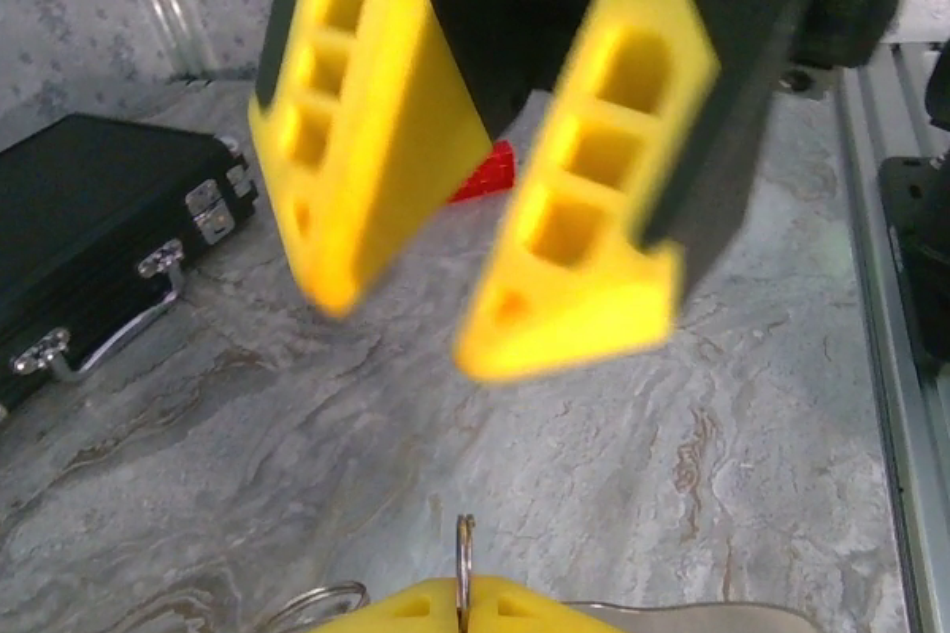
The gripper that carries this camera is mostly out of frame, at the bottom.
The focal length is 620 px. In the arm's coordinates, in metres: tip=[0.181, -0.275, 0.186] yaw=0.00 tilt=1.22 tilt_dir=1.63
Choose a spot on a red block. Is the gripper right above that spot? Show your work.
Red block: at (497, 175)
Going straight down, the gripper lands: below the image
Error right in the image ≈ 0.009 m
Error up in the image ≈ 0.397 m
Image right, in the arm's axes = (cos(yaw), sin(yaw)) = (cos(0.00), sin(0.00)) = (1.000, 0.000)
Image up, in the arm's axes = (-sin(yaw), cos(yaw)) = (0.000, 1.000)
Move = error right * image right + error up * image up = 0.009 * (1.000, 0.000) + 0.397 * (0.000, 1.000) = (0.009, 0.397) m
New position = tip + move = (0.181, -0.275) + (0.009, 0.397) = (0.190, 0.122) m
Length of the move = sqrt(0.009^2 + 0.397^2) = 0.397 m
Lined up (within 0.02 m)? 0.397 >= 0.02, so no
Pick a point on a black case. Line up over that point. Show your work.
Black case: at (67, 237)
Going straight down, the gripper lands: below the image
Error right in the image ≈ -0.260 m
Error up in the image ≈ 0.291 m
Image right, in the arm's axes = (cos(yaw), sin(yaw)) = (cos(0.00), sin(0.00)) = (1.000, 0.000)
Image up, in the arm's axes = (-sin(yaw), cos(yaw)) = (0.000, 1.000)
Move = error right * image right + error up * image up = -0.260 * (1.000, 0.000) + 0.291 * (0.000, 1.000) = (-0.260, 0.291) m
New position = tip + move = (0.181, -0.275) + (-0.260, 0.291) = (-0.079, 0.016) m
Length of the move = sqrt((-0.260)^2 + 0.291^2) = 0.390 m
Lined up already (within 0.02 m)? 0.390 >= 0.02, so no
